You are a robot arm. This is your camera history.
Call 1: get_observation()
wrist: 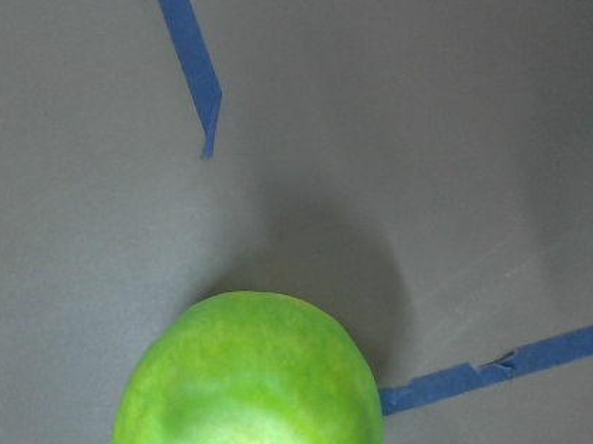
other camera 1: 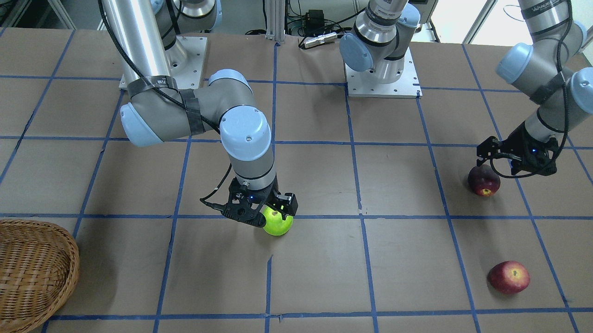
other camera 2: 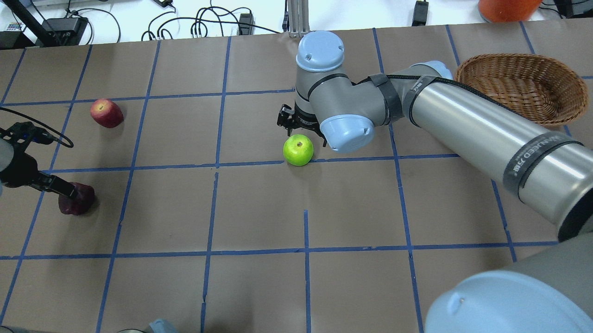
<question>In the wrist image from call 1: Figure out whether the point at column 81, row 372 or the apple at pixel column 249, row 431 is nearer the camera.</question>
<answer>the apple at pixel column 249, row 431</answer>
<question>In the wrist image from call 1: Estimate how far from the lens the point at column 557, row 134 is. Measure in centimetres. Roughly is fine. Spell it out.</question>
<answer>twenty-one centimetres</answer>
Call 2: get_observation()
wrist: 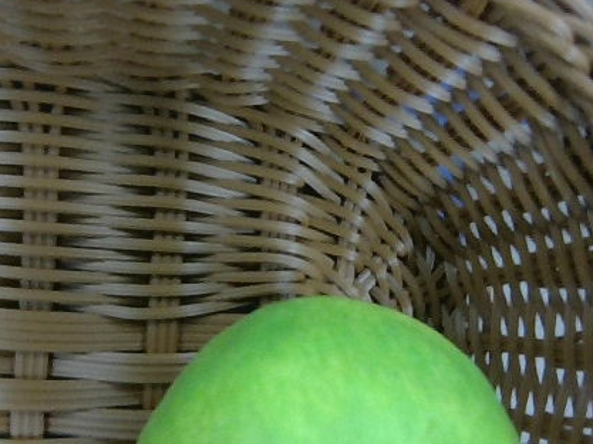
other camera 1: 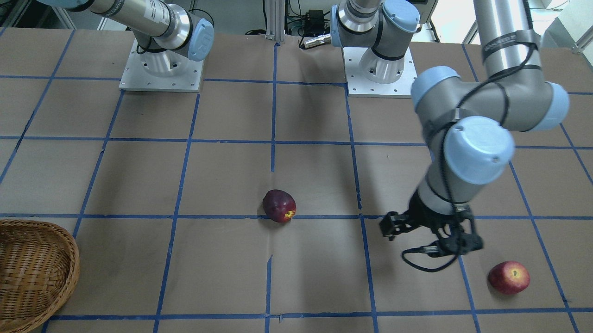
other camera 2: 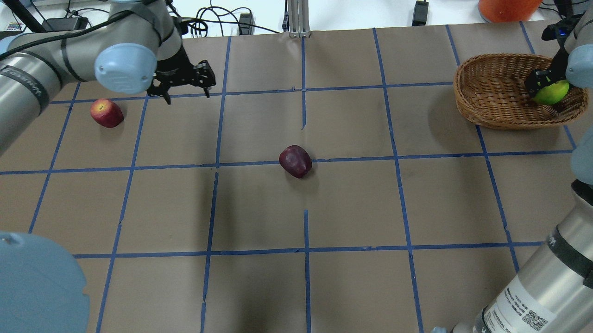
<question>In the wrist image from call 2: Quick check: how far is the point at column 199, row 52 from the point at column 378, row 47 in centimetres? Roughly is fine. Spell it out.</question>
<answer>five centimetres</answer>
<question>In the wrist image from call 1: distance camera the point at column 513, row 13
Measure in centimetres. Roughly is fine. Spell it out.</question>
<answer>twenty-one centimetres</answer>
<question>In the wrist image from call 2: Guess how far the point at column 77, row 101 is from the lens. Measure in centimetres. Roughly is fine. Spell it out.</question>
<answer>seventeen centimetres</answer>
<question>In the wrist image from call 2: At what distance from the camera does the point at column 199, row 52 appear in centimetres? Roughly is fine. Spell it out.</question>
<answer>seventeen centimetres</answer>
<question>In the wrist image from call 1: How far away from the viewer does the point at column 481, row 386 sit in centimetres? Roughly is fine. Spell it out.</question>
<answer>twenty-three centimetres</answer>
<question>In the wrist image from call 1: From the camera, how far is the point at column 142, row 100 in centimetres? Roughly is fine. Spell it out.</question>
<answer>twenty-two centimetres</answer>
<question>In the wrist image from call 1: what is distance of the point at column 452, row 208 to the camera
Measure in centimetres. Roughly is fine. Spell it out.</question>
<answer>twenty-two centimetres</answer>
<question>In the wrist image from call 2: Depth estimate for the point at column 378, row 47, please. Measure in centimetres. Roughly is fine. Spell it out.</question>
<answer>seventeen centimetres</answer>
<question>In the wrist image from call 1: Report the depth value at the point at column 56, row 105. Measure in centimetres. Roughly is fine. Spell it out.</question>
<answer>twenty-two centimetres</answer>
